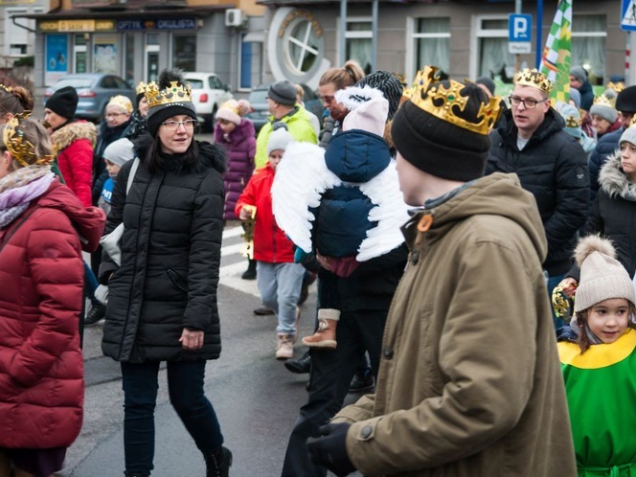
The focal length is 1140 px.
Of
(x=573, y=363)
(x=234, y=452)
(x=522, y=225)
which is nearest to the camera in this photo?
(x=522, y=225)

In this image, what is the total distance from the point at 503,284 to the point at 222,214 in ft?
9.65

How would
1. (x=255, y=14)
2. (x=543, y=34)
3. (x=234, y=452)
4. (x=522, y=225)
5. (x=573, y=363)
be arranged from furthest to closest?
(x=255, y=14) > (x=543, y=34) > (x=234, y=452) > (x=573, y=363) > (x=522, y=225)

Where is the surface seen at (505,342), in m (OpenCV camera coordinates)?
(0.42, 0.23, 2.57)

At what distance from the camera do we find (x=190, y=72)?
41.4 metres

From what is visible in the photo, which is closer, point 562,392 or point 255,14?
point 562,392

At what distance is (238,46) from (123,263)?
1454 inches

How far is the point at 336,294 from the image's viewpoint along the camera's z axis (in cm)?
544

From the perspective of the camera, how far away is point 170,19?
42741 millimetres

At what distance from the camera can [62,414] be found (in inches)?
178

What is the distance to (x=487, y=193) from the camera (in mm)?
2725

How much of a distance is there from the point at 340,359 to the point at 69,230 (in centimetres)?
150

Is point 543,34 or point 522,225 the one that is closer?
point 522,225

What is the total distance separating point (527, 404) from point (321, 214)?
8.97 feet

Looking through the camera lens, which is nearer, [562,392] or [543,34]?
[562,392]

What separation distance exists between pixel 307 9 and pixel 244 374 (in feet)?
92.7

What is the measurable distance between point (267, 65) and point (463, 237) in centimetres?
3464

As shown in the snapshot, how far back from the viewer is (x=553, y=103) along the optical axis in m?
11.2

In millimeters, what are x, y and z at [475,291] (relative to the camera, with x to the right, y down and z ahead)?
(358, 121, 2592)

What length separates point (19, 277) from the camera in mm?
4479

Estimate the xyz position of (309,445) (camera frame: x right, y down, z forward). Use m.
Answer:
(-0.02, 0.53, 2.89)

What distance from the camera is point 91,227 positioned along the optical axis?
188 inches

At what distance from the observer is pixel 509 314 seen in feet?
8.46
